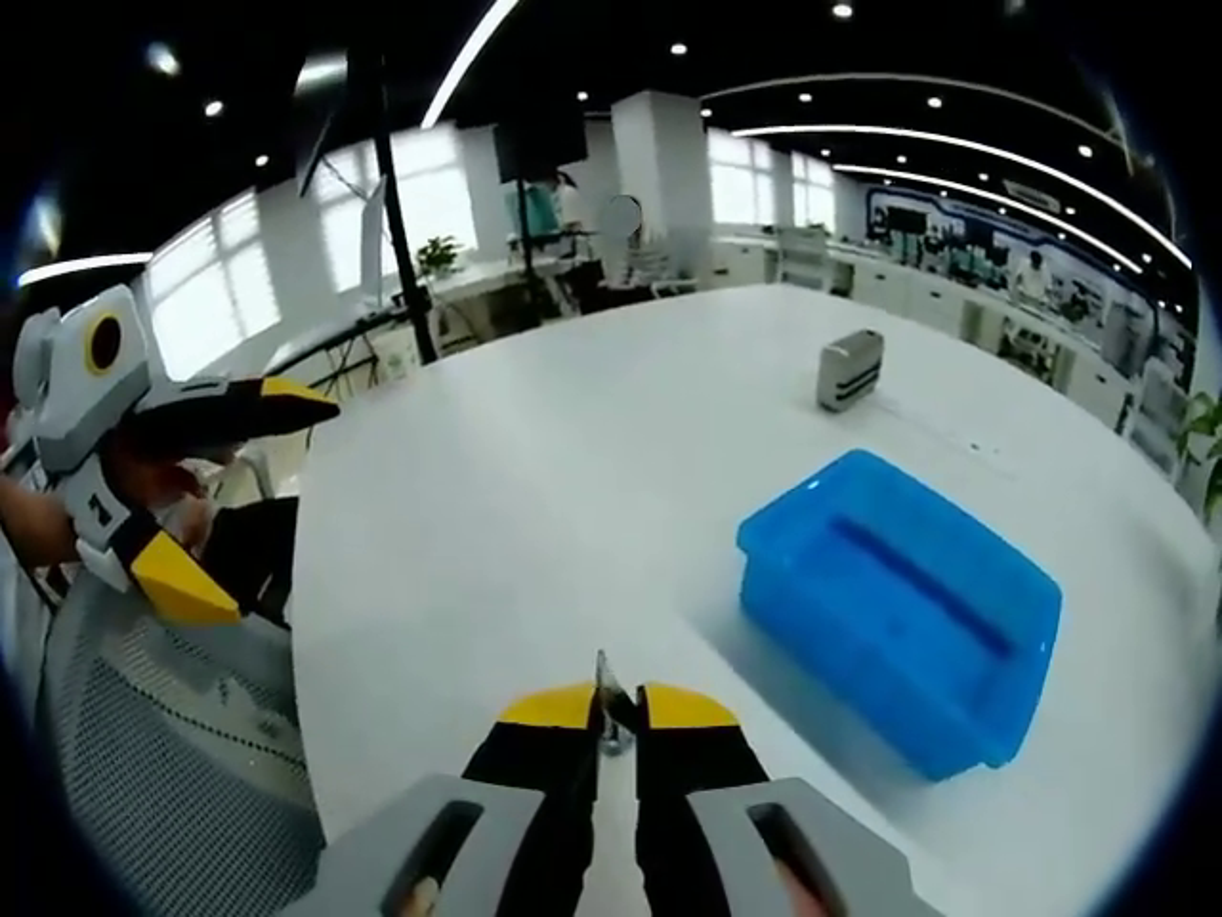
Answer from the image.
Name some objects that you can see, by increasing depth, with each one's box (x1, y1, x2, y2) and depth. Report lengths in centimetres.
white cabinet: [852, 260, 909, 315], 189.3 cm
grey mesh chair: [777, 227, 834, 290], 225.4 cm
green potted plant: [416, 235, 460, 279], 234.4 cm
white cabinet: [712, 243, 775, 287], 284.4 cm
black monitor: [888, 206, 928, 237], 321.6 cm

